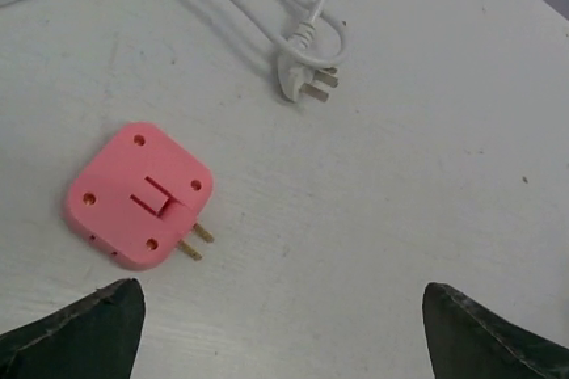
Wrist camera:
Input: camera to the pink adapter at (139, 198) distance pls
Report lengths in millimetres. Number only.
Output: 253
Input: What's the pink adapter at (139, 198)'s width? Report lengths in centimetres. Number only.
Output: 6
